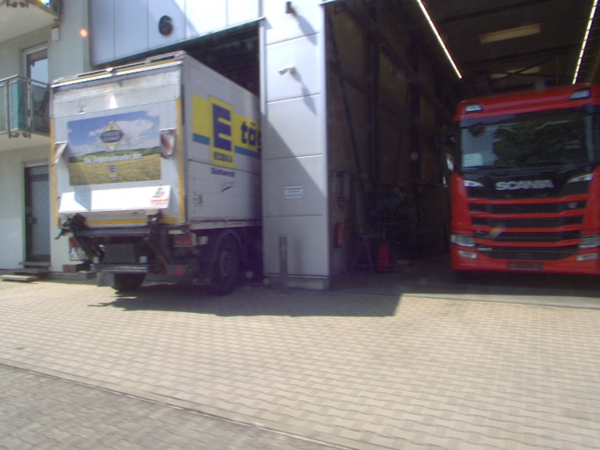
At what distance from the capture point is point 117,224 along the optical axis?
7.18 meters

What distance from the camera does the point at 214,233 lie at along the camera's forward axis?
26.7 feet

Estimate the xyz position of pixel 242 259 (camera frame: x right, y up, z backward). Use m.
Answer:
(-1.08, -0.62, -9.01)

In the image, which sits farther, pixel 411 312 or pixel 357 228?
pixel 357 228

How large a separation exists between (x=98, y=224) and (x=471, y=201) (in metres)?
6.45

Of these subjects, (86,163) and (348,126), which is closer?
(86,163)

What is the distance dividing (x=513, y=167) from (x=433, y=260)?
7.32m

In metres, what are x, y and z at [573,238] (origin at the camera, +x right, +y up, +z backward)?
(4.35, -0.22, -8.48)

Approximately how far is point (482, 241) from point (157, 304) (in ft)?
18.9

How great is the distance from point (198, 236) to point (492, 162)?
20.3 feet

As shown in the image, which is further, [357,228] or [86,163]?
[357,228]

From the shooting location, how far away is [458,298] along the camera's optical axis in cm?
777

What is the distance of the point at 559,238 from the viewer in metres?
8.53

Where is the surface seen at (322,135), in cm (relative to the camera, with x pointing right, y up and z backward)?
(36, 146, -834)

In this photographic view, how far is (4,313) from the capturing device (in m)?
7.00

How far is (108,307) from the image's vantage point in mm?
7339

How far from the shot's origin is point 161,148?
682 cm

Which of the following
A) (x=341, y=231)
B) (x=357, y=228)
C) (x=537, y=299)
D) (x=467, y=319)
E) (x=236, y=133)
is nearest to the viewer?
(x=467, y=319)

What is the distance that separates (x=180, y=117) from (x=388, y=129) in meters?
10.3

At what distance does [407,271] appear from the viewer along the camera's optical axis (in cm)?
1199

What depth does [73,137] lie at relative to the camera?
739cm

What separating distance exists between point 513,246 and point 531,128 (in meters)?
2.70

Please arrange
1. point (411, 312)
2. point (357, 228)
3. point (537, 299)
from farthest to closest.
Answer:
point (357, 228) > point (537, 299) > point (411, 312)
